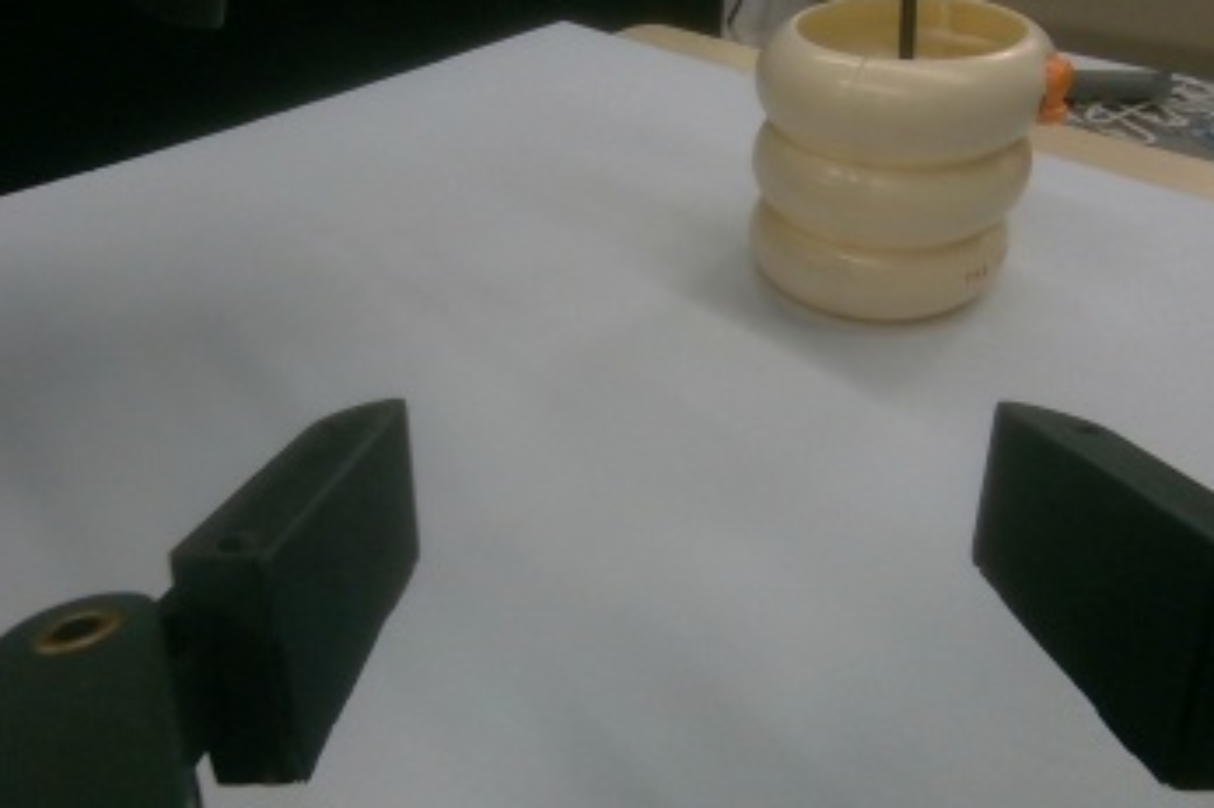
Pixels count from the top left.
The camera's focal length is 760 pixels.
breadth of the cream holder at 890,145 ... 9.4 cm
